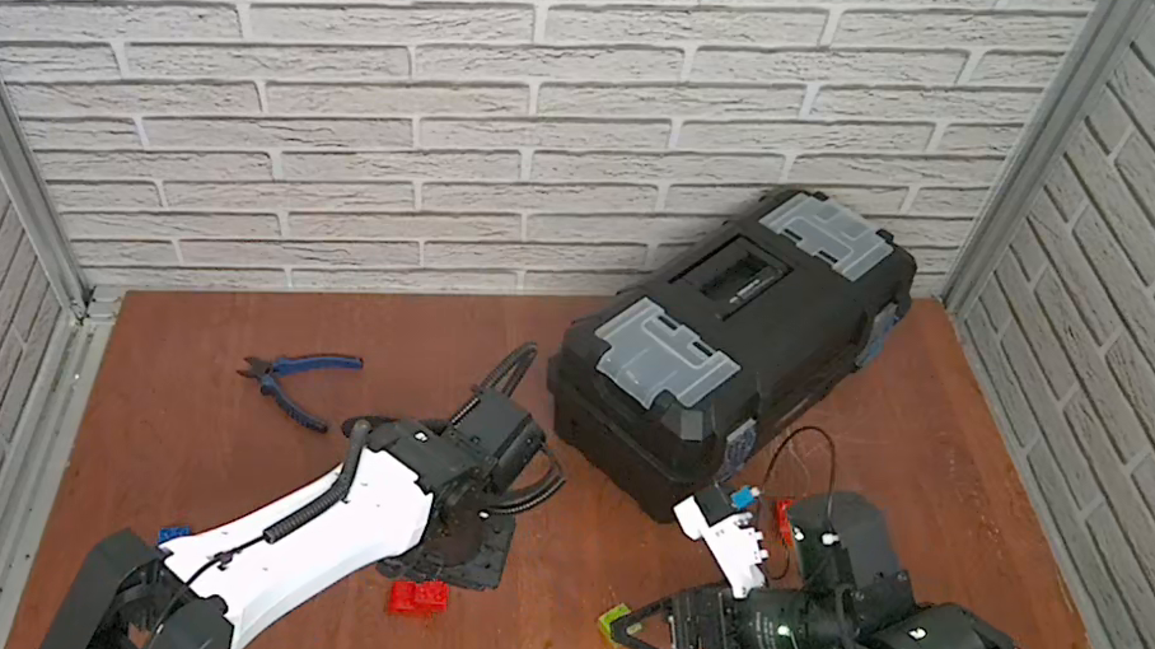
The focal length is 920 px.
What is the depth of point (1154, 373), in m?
0.908
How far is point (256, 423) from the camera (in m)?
1.105
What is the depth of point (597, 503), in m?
1.035
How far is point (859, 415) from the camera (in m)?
1.114
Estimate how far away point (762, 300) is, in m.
0.990
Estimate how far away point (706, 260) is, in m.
1.029
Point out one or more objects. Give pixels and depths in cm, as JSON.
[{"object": "black plastic toolbox", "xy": [657, 393], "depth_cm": 90.5}, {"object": "blue handled pliers", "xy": [269, 374], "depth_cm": 112.5}]
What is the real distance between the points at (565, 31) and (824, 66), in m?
0.294
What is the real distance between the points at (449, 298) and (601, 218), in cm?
22.7
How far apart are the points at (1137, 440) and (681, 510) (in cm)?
52.1
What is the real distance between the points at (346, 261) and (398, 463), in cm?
65.9
